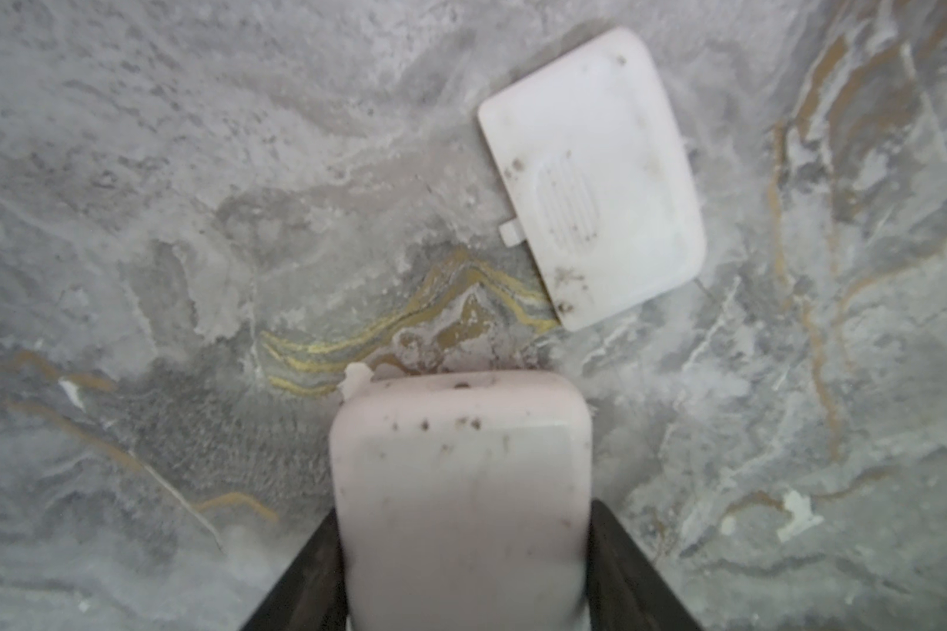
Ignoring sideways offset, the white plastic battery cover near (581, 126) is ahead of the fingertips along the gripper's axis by 2 cm.
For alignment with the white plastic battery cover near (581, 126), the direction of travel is right.
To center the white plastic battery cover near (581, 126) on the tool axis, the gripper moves 2 cm to the right and 8 cm up.
